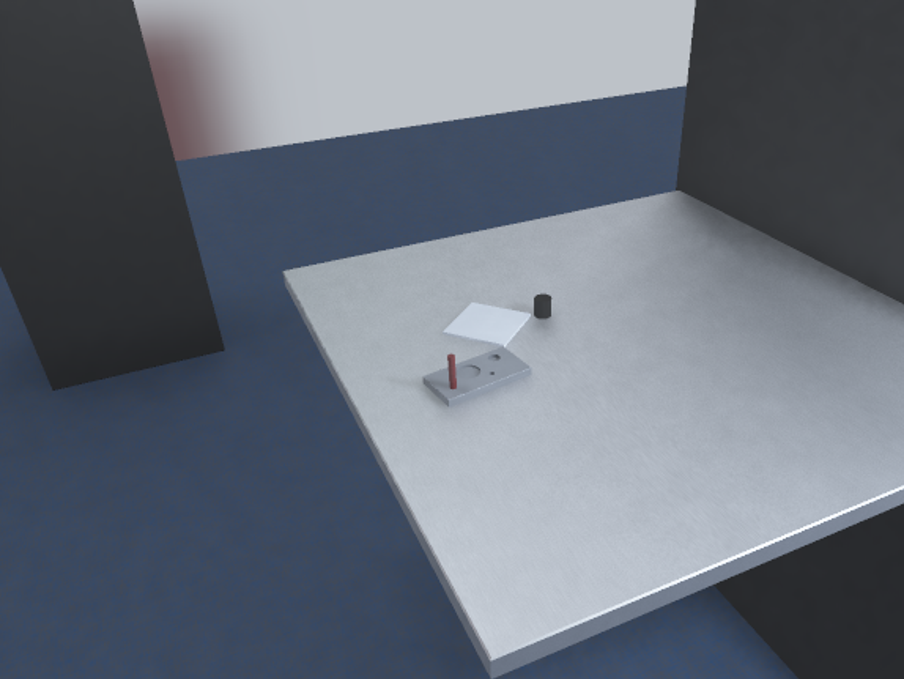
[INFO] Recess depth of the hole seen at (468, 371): 0.4 cm
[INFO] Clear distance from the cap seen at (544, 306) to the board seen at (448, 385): 11.3 cm
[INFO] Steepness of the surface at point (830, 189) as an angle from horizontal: 90°
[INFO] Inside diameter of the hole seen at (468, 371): 3.5 cm
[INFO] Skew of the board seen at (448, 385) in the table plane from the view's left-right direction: 31°
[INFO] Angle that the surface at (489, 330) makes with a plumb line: 90°
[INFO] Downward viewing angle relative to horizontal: 30°
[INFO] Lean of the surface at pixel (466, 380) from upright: 84°
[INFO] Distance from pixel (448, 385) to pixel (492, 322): 18.9 cm
